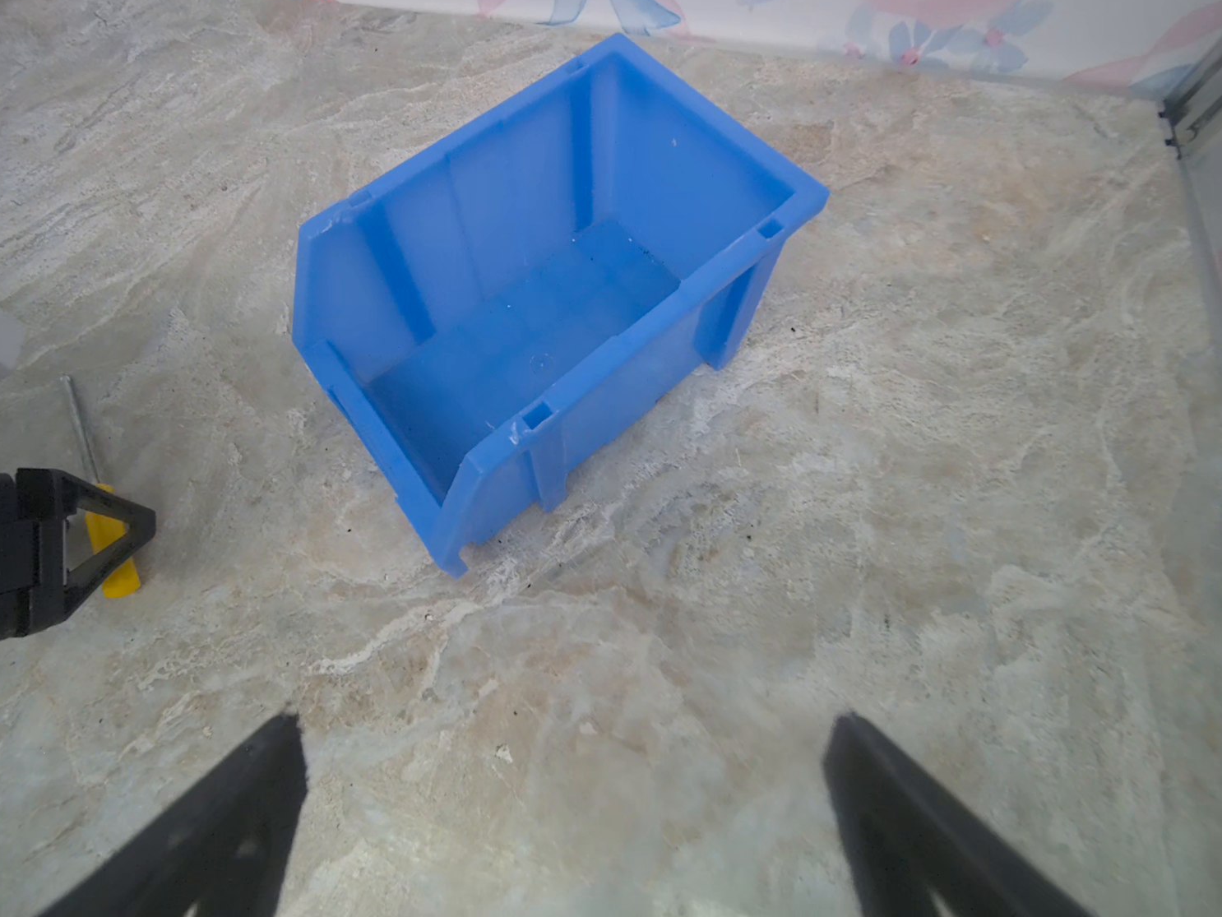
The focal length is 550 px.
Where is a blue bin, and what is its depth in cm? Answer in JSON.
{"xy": [545, 267], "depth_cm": 38.6}
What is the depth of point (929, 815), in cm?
7.0
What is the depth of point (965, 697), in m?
0.27
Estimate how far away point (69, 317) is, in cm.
39.2
